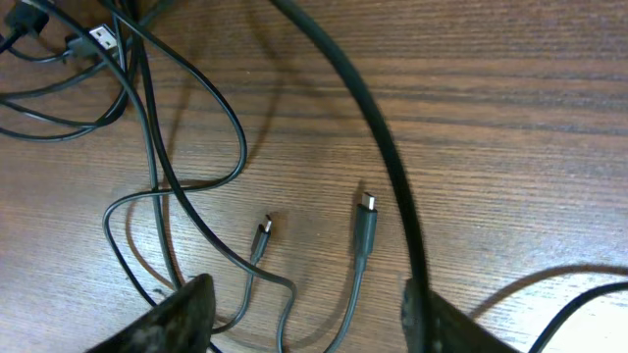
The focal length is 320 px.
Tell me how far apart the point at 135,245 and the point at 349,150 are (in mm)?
162

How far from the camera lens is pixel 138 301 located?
0.227 metres

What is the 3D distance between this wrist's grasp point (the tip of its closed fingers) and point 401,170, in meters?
0.081

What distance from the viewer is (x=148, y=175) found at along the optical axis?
20.0 centimetres

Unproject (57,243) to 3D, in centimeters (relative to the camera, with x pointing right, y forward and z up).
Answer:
(-19.4, 24.1, -5.2)

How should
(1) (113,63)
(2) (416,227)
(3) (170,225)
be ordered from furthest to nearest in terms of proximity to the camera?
(3) (170,225), (1) (113,63), (2) (416,227)

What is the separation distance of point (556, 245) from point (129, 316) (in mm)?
271

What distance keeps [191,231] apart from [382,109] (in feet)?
0.446

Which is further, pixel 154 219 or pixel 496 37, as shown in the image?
pixel 154 219

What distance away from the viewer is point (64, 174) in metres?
0.223

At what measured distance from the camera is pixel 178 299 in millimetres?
74

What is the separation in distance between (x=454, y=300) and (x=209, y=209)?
143mm

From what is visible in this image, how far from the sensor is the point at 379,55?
0.476 ft

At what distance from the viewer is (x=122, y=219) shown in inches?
8.47

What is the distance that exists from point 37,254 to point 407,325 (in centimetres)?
29.4

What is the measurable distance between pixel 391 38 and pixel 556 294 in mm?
138

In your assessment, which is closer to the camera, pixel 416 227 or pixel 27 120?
pixel 416 227

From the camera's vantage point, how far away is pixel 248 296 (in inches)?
7.63

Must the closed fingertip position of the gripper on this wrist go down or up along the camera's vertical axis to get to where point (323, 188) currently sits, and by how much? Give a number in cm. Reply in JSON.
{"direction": "up", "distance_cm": 2.8}

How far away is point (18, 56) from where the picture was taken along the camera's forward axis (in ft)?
0.693

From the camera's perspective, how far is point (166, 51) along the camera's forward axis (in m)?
0.175

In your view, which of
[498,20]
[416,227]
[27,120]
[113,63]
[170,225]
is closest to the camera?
[498,20]

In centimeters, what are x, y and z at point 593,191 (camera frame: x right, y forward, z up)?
(11.7, 13.0, -0.7)

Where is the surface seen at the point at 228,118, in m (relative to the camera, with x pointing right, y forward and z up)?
(-0.046, 0.175, 0.031)

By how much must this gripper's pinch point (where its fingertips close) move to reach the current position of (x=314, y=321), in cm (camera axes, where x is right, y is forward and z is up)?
(0.2, 9.0, -5.0)

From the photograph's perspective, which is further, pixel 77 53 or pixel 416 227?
pixel 77 53

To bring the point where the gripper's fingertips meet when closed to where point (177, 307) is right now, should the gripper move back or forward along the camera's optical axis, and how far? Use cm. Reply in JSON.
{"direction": "back", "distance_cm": 2.4}
